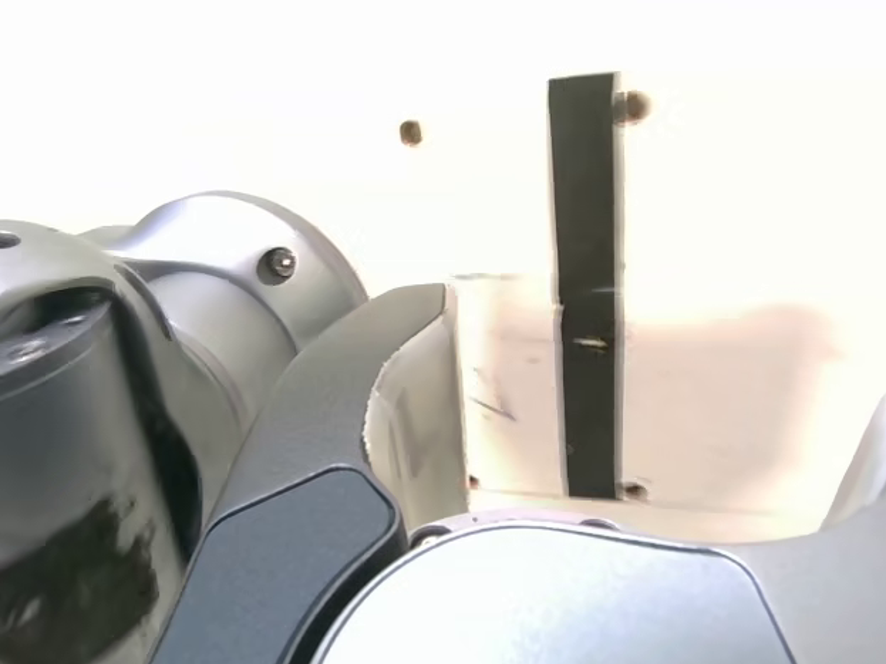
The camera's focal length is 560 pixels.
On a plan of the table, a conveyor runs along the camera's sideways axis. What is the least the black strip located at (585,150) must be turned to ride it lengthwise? 82 deg
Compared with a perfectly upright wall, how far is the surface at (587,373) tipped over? 90 deg
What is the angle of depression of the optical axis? 59 deg
